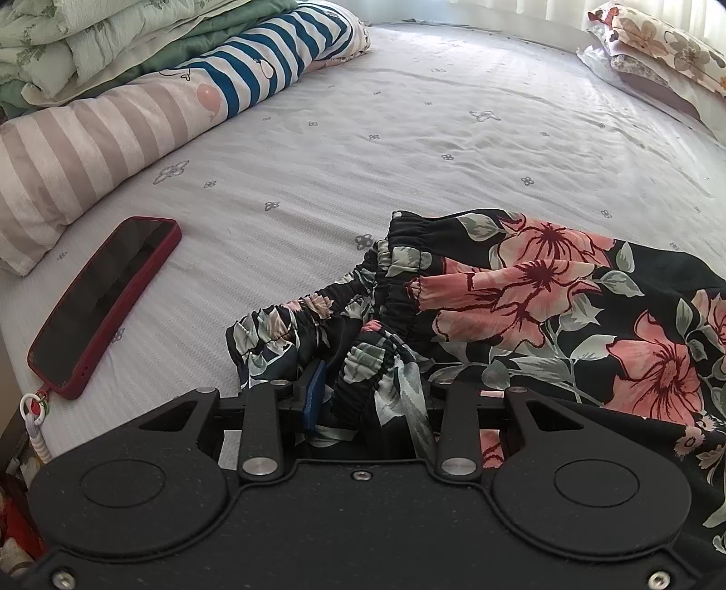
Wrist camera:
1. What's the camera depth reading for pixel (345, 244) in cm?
About 23.2 centimetres.
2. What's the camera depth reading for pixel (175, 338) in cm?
About 18.6 centimetres.
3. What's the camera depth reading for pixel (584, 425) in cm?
About 6.6 centimetres.
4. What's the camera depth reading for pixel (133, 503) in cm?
About 4.2 centimetres.
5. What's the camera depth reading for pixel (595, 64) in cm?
About 73.1 centimetres.
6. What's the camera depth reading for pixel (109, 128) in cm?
About 26.6 centimetres.
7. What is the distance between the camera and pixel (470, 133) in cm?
About 35.4 centimetres.
